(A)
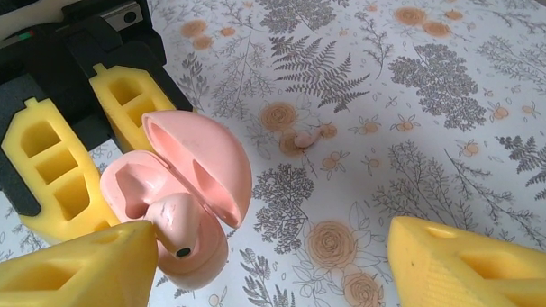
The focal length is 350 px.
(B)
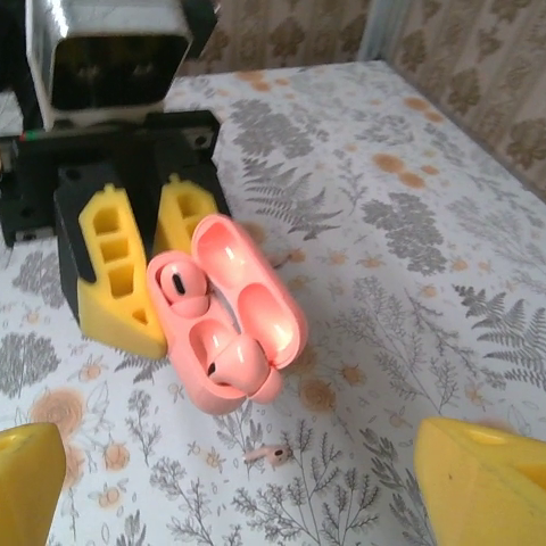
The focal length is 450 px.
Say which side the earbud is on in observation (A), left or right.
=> Left.
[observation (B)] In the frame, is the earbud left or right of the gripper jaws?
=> Left.
